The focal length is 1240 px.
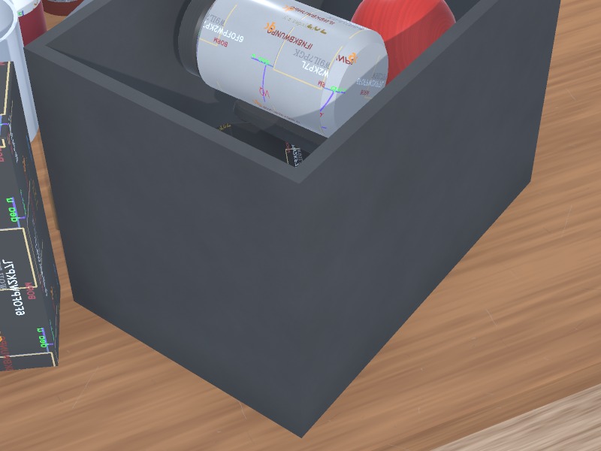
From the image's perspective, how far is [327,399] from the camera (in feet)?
2.623

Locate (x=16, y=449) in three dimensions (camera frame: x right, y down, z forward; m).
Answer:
(-0.180, 0.142, 0.786)

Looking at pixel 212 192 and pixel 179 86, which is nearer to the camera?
pixel 212 192

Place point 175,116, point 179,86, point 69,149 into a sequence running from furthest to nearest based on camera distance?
point 179,86 > point 69,149 > point 175,116

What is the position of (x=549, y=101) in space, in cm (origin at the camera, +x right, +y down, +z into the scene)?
(20.8, -10.4, 103.3)

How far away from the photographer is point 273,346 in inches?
29.38

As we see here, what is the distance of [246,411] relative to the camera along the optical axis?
2.646 feet

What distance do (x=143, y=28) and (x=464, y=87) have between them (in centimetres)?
20.8

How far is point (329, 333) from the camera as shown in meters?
0.755

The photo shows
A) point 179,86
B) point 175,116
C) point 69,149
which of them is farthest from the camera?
point 179,86

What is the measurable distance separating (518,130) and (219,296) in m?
0.271

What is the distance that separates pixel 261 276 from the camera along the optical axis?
709 mm

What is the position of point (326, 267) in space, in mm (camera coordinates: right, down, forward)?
(15, 24, 710)

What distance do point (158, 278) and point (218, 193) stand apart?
118 millimetres

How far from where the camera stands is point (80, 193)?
2.562 feet

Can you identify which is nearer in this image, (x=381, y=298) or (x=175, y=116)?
(x=175, y=116)

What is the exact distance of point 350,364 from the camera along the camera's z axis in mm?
808

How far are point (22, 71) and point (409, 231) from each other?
1.155 feet

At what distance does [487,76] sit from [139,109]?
23.7 cm

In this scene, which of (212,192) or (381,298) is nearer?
(212,192)

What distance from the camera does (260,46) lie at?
2.480ft

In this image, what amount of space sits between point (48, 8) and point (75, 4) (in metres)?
0.026

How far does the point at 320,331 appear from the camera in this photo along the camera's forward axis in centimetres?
74.2
